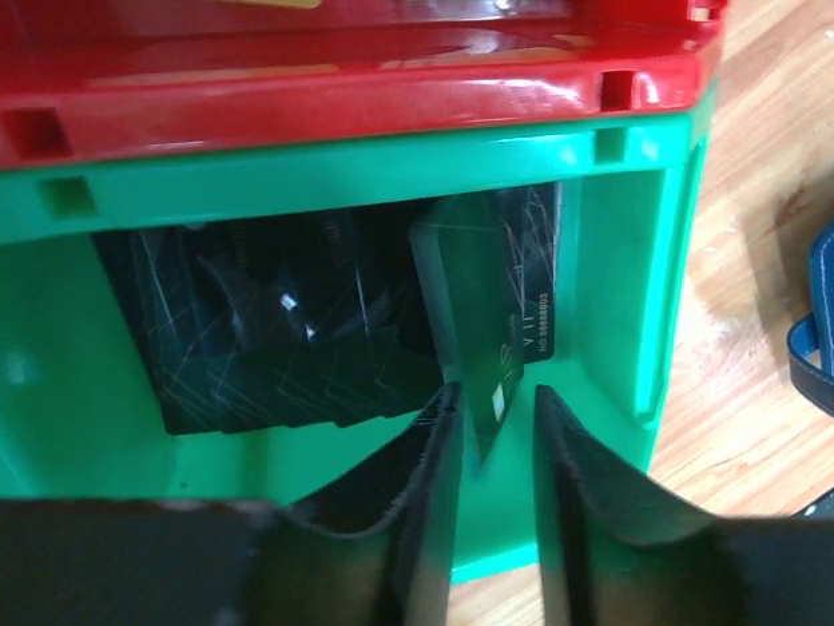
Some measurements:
**Question:** how far left or right do the fingers have to go to be in line with the green bin at x=328, y=166
Roughly is fine. Don't use digits.
**Answer:** twenty-six millimetres to the left

**Question:** The distance from the gripper fingertips to the dark credit card at x=492, y=296 is what? Roughly is fine. Don't use digits.
**Answer:** thirty millimetres

**Question:** Compute the depth of the green bin at x=328, y=166 in camera coordinates. Roughly is fine. Don't use digits.
**Answer:** ninety-two millimetres

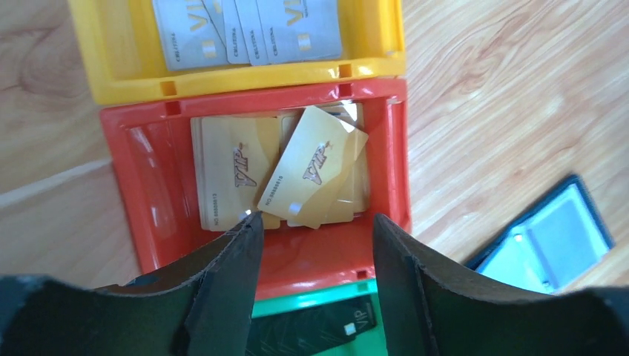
**Question:** how far left or right do the fingers have to go to be in line with the red bin at x=126, y=193
Roughly is fine. Don't use digits.
**Answer:** one hundred one millimetres to the left

**Question:** Compute the depth of the red bin at x=126, y=193 in camera coordinates. Roughly is fine. Don't use digits.
**Answer:** one hundred sixty-eight millimetres

